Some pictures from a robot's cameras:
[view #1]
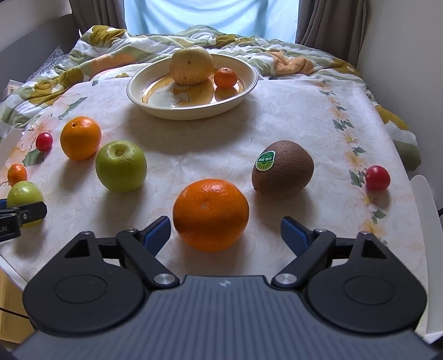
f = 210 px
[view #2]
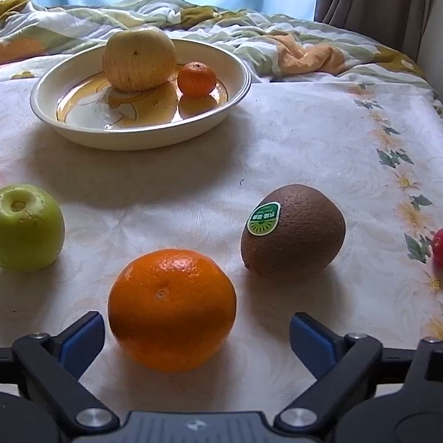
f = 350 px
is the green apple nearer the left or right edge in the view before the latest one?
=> left
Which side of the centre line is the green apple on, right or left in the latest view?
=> left
